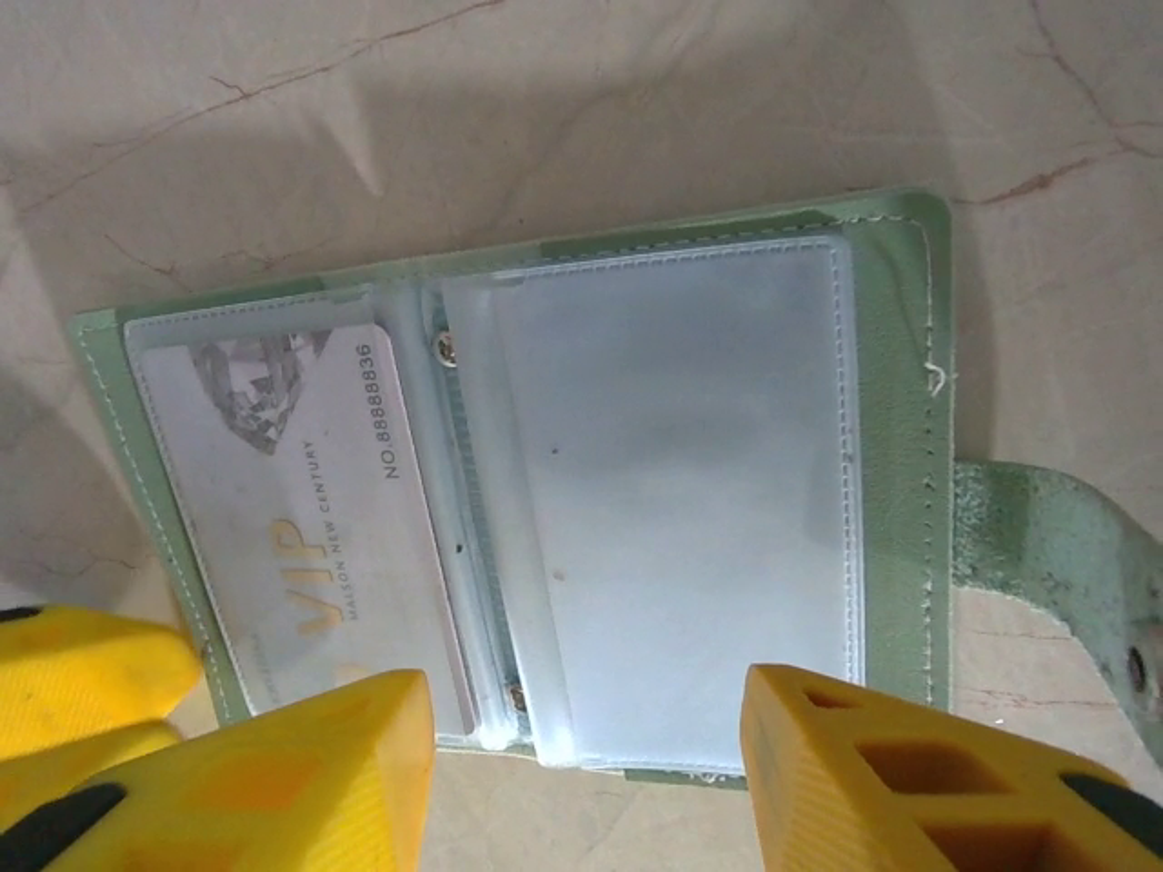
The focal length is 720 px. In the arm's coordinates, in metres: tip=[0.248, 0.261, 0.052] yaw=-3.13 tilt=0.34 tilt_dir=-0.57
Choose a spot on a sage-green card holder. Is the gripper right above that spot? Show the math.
Sage-green card holder: pixel (587, 476)
Where the gripper would land: (636, 592)
Offset right in the picture ≈ -0.008 m
Offset up in the picture ≈ 0.020 m
Picture right, in the arm's axes = (cos(yaw), sin(yaw)) = (cos(-3.13), sin(-3.13)) = (-1.000, -0.012)
Picture up, in the arm's axes = (-sin(yaw), cos(yaw)) = (0.012, -1.000)
Move = offset right × picture right + offset up × picture up = -0.008 × (-1.000, -0.012) + 0.020 × (0.012, -1.000) = (0.008, -0.020) m
Goal = tip + move = (0.248, 0.261) + (0.008, -0.020) = (0.256, 0.241) m
Distance to move = √(0.008² + (-0.020)²) = 0.022 m
Lined up (within 0.02 m)? 0.022 ≥ 0.02, so no
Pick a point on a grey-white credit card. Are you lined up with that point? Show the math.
Grey-white credit card: pixel (280, 427)
Where the gripper would land: (636, 592)
Offset right in the picture ≈ -0.067 m
Offset up in the picture ≈ 0.025 m
Picture right, in the arm's axes = (cos(yaw), sin(yaw)) = (cos(-3.13), sin(-3.13)) = (-1.000, -0.012)
Picture up, in the arm's axes = (-sin(yaw), cos(yaw)) = (0.012, -1.000)
Move = offset right × picture right + offset up × picture up = -0.067 × (-1.000, -0.012) + 0.025 × (0.012, -1.000) = (0.067, -0.024) m
Goal = tip + move = (0.248, 0.261) + (0.067, -0.024) = (0.315, 0.237) m
Distance to move = √(0.067² + (-0.024)²) = 0.071 m
Lined up (within 0.02 m)? 0.071 ≥ 0.02, so no
